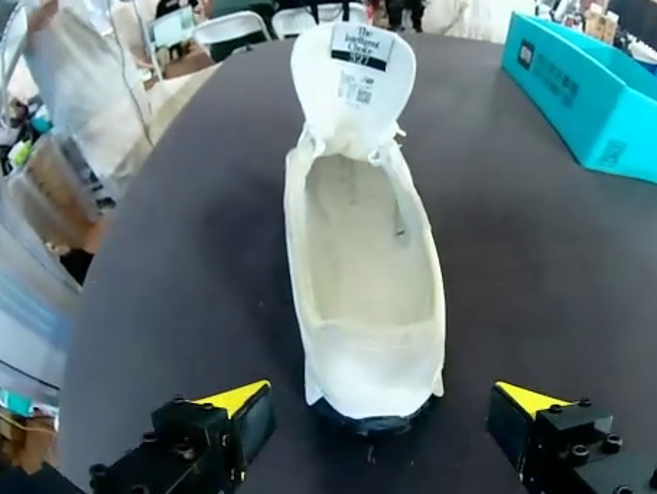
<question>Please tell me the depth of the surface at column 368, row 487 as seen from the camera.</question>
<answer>0.151 m</answer>
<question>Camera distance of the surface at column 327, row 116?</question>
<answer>0.176 m</answer>
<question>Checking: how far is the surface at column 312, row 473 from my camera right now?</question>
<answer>0.162 m</answer>
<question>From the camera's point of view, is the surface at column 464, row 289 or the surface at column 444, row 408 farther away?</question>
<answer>The surface at column 464, row 289</answer>
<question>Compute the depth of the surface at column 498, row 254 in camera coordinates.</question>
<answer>0.235 m</answer>
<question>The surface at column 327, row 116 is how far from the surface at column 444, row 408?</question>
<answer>0.205 m</answer>
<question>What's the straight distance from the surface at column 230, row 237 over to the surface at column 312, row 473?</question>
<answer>0.217 m</answer>
